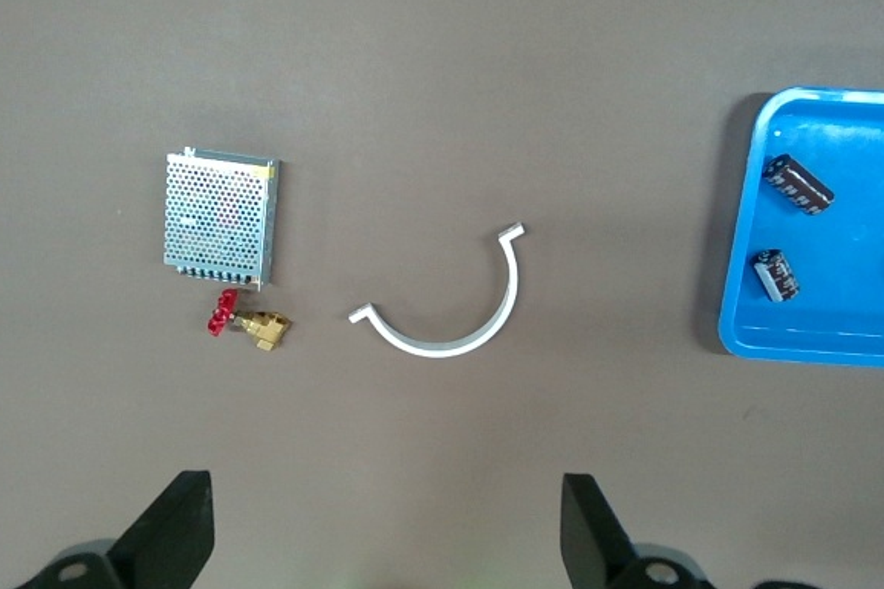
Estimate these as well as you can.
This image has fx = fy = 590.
Which side of the frame, right or left, holds the brass valve?
=> left
Seen from the camera, does reaching the white curved clip from its right put the hand between the brass valve and the white curved clip?
=> no
